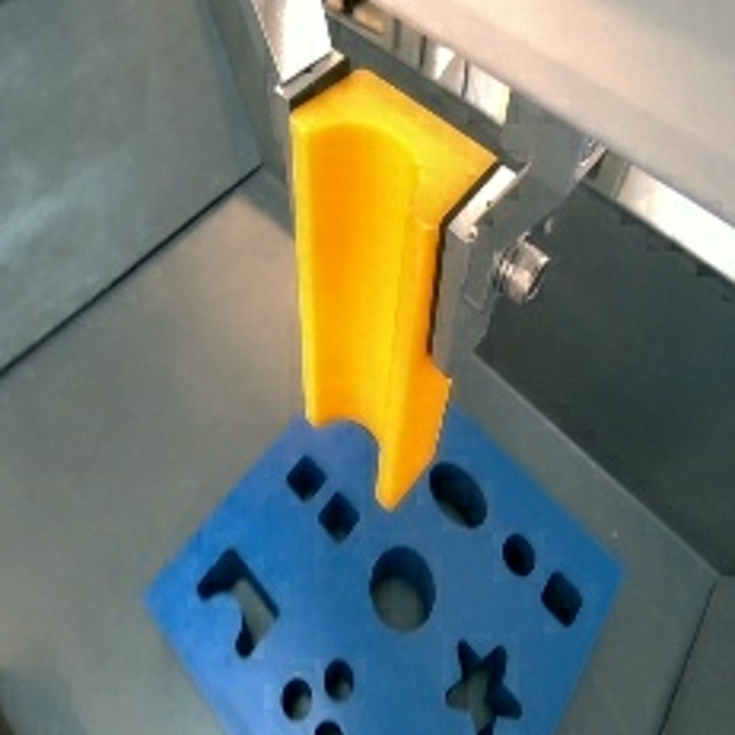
the surface at 548,173 observed depth:
0.101 m
viewer distance to the surface at 462,4:
0.082 m
viewer distance to the surface at 402,319:
0.127 m
camera range to the surface at 641,128:
0.071 m
